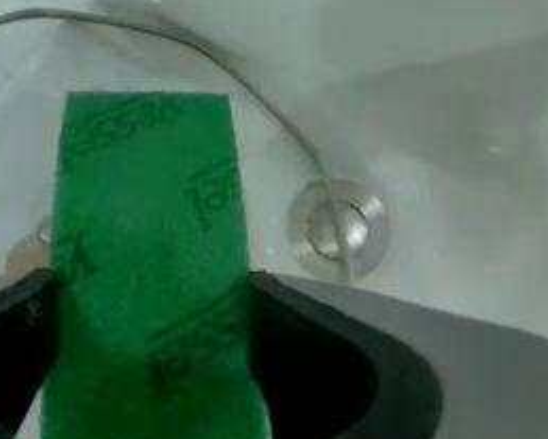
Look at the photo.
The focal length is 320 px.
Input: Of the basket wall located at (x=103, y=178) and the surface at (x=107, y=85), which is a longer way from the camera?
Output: basket wall not visible
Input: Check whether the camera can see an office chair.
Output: no
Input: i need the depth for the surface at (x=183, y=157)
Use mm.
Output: 106
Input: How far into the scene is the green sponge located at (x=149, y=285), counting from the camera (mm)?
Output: 105
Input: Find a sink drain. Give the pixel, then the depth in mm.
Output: (x=334, y=221), 208 mm
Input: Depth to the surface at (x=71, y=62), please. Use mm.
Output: 185
